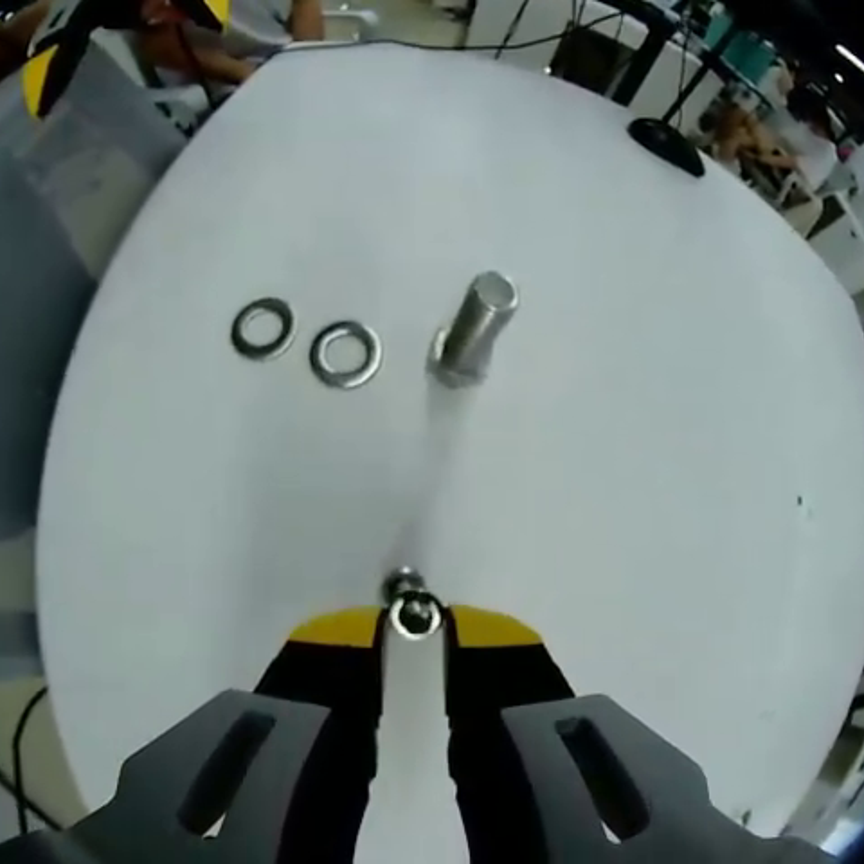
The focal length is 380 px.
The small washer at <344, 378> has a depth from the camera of 18 cm.
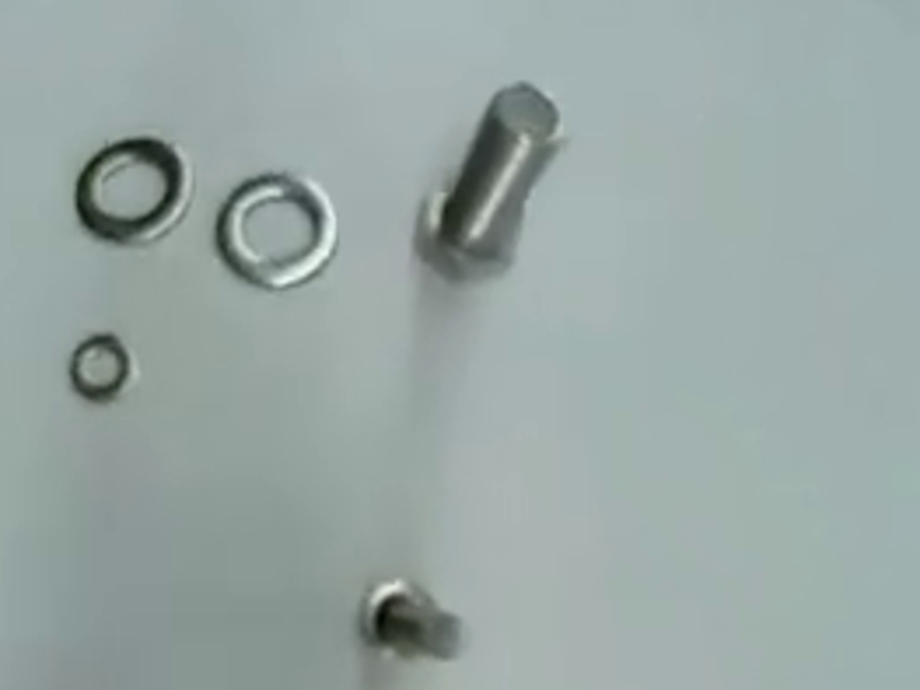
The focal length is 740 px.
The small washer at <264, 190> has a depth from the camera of 21 cm.
